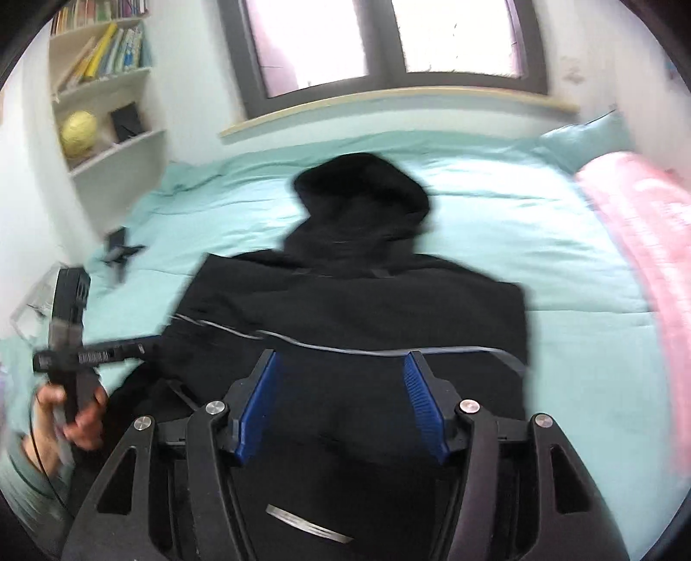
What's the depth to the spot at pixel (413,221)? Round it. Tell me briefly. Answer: Close to 17 inches.
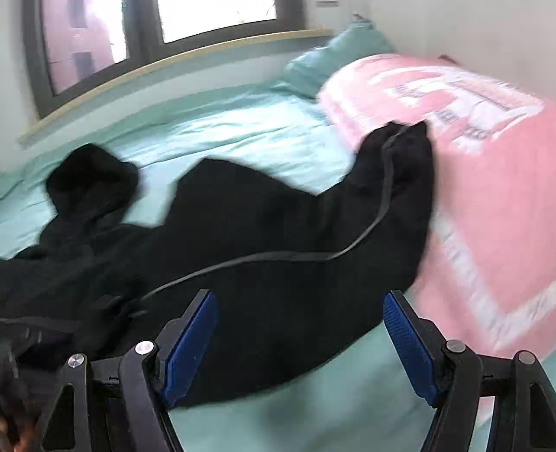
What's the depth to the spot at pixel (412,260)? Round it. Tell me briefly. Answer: Close to 9 inches.
